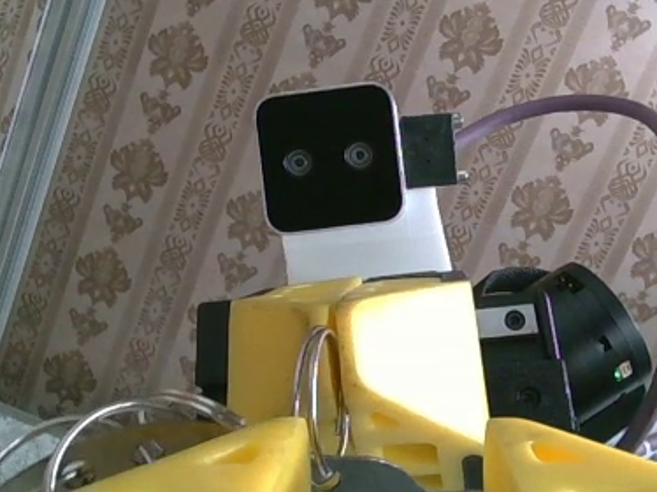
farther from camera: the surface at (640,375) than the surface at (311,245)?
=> yes
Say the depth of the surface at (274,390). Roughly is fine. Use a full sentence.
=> From the lens, the surface at (274,390) is about 12 cm away.
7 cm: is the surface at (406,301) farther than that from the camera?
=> yes
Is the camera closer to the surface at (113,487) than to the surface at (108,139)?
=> yes
